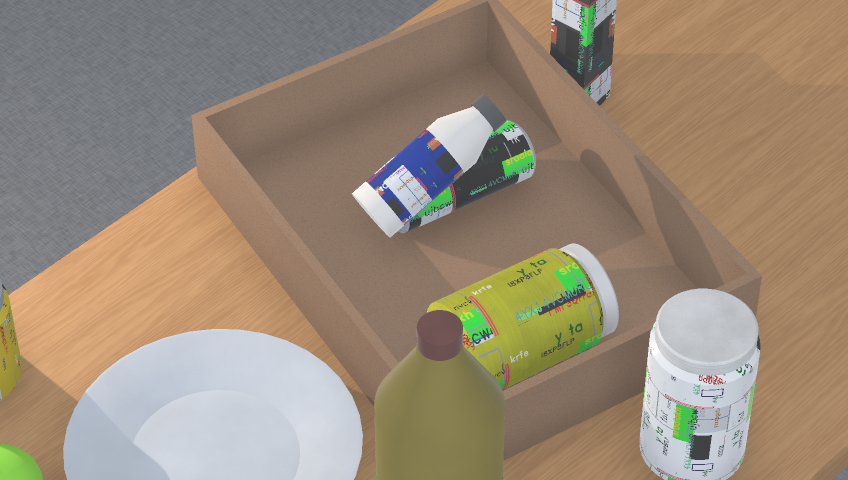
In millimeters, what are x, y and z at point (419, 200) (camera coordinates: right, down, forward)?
(-4, -32, 1949)

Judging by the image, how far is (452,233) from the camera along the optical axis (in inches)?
79.81

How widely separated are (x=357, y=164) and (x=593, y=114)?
213mm

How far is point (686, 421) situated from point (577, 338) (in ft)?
0.449

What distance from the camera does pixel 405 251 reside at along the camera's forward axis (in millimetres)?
2013

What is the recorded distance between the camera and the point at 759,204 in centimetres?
205.3

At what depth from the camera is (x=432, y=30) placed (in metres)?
2.107

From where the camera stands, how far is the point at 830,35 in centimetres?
220.0

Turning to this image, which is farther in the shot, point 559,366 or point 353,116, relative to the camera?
point 353,116

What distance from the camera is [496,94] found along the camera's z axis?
2144 millimetres

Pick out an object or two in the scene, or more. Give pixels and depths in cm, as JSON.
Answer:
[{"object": "bottle", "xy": [428, 165], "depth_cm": 194.3}]

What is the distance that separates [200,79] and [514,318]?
4.155 feet

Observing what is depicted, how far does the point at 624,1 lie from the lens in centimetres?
223.3

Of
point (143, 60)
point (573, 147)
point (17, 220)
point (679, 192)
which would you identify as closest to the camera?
point (679, 192)

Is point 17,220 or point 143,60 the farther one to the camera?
point 143,60

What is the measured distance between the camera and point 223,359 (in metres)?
1.920

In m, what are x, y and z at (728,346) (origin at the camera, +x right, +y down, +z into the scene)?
(0.223, 0.078, 1.748)

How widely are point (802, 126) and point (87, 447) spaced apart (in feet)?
2.303
